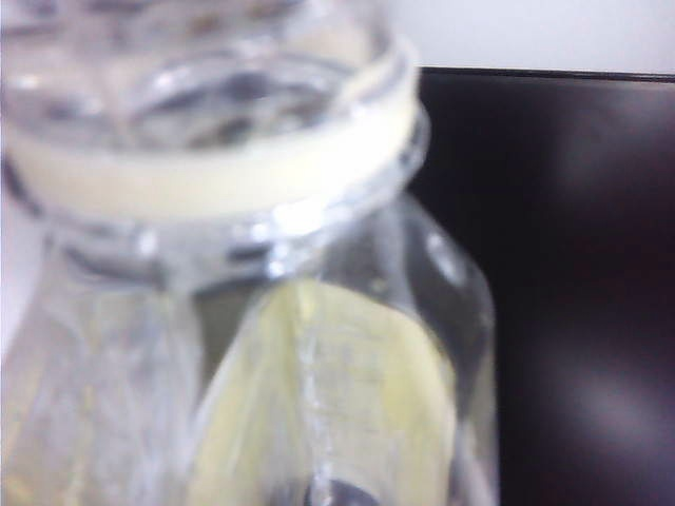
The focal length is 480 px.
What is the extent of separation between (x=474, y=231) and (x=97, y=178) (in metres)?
0.189

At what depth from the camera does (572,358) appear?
0.190 metres

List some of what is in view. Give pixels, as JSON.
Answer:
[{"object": "bottle", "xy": [242, 263]}]

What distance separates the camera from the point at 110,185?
0.813ft

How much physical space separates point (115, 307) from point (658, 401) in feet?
0.739

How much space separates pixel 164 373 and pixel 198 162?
0.369 feet

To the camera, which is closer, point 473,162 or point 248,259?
point 473,162

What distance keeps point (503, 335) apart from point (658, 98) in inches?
4.31

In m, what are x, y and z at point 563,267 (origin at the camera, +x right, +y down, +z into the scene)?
(0.087, 0.006, 0.191)

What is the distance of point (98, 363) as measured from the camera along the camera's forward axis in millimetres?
198

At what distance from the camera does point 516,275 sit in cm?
19.6

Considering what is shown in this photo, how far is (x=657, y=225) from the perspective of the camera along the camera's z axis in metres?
0.183

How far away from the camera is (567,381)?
0.626ft

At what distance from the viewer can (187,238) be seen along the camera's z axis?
24.2cm

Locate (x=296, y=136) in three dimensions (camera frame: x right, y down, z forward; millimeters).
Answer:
(-26, -63, 263)

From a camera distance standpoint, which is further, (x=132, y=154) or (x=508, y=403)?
(x=132, y=154)

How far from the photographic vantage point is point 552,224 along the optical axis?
192mm

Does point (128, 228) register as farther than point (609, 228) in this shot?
Yes
